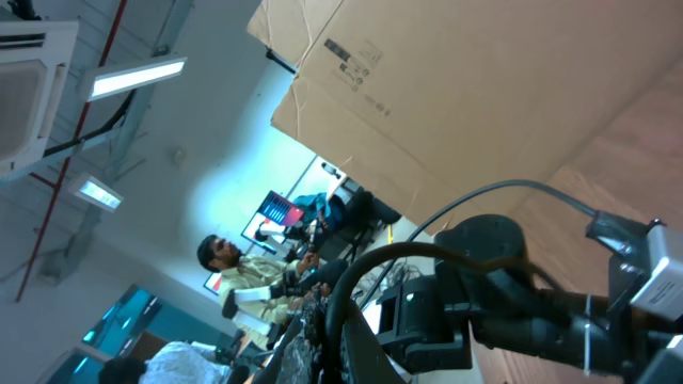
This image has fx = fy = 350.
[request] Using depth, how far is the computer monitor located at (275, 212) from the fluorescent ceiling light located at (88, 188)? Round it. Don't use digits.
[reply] One hundred eighty-one centimetres.
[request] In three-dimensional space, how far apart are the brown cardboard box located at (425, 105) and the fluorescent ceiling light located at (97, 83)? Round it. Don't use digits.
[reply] Two hundred forty-seven centimetres.
